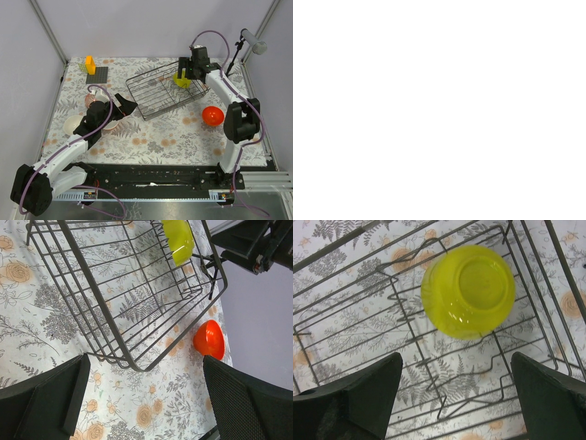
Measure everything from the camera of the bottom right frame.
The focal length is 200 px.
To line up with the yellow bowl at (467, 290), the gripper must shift right.
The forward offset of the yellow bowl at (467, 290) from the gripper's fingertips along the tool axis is 7.4 cm.
